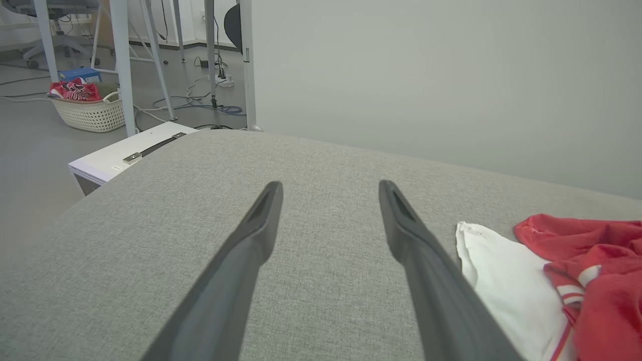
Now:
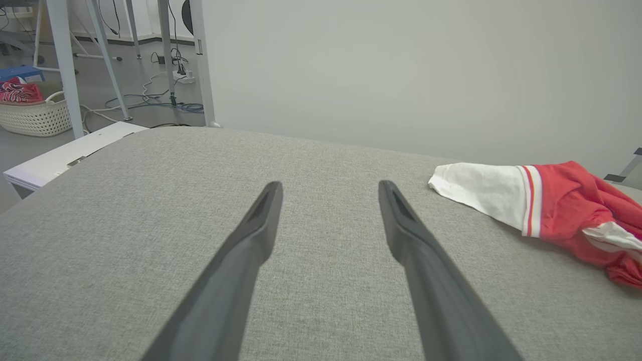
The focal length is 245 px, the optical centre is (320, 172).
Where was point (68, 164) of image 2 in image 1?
[124, 159]
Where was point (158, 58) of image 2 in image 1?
[201, 62]
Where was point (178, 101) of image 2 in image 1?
[219, 104]
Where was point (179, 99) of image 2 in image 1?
[220, 101]
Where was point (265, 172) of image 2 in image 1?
[311, 177]
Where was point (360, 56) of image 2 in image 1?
[403, 65]
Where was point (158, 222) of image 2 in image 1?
[218, 219]
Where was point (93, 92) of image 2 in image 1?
[142, 93]
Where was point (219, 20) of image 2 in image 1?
[267, 29]
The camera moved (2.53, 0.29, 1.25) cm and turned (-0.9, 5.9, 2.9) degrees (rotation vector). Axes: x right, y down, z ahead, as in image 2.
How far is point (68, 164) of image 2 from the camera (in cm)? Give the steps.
Match in image 1: (124, 159)
Lens distortion: too large to triangulate
Estimated depth ≈ 56.9 cm
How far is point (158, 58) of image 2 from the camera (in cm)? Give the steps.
Match in image 1: (201, 62)
Lens distortion: small
With the camera's turn undone = (201, 62) rotated by (0.9, -5.9, -2.9) degrees = (161, 58)
Disparity in x = 161 − 158 = 3 px, too small to triangulate
Estimated depth ≈ 200.2 cm
